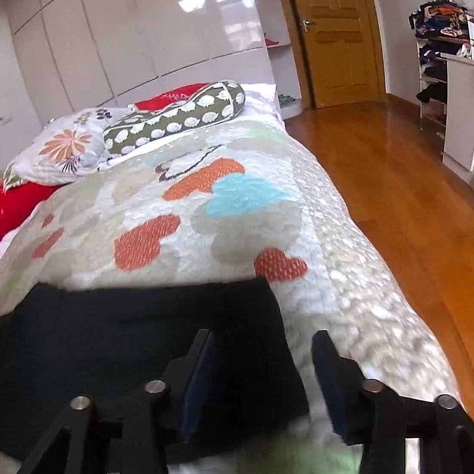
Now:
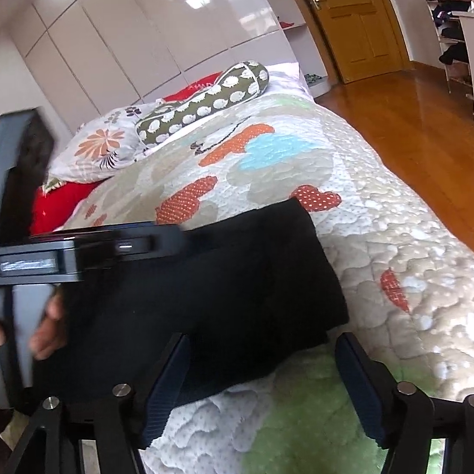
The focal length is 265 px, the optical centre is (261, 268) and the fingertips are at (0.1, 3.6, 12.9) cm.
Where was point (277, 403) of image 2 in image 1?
out of view
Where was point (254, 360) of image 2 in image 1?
[219, 433]
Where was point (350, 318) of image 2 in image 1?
[309, 407]
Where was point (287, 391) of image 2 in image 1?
[251, 471]
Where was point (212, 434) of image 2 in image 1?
out of view
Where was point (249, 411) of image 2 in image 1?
out of view
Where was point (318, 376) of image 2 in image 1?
[279, 460]
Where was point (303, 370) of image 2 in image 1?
[265, 454]
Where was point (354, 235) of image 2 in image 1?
[317, 314]
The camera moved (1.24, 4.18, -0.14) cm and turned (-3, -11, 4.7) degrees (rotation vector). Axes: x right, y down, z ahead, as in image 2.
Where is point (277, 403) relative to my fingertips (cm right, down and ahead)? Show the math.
Match in image 1: out of view, so can't triangulate
Estimated depth ≈ 10.9 cm
Right of the camera ≈ 0.7 cm
Down from the camera ≈ 6.1 cm
Offset = (right, down, depth) − fingertips = (0.7, 6.1, 10.9) − (0.1, 3.6, 12.9) = (0.6, 2.5, -2.0) cm
Is that point where the fingertips would close? no
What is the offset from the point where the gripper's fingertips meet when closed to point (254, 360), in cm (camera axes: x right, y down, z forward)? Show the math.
Match in image 1: (219, 433)
Lens distortion: too large to triangulate
Estimated depth ≈ 12.6 cm
Right of the camera ≈ -0.3 cm
Down from the camera ≈ 4.6 cm
Offset = (right, down, depth) − fingertips = (-0.3, 4.6, 12.6) − (0.1, 3.6, 12.9) = (-0.4, 1.0, -0.3) cm
Is that point where the fingertips would close? yes
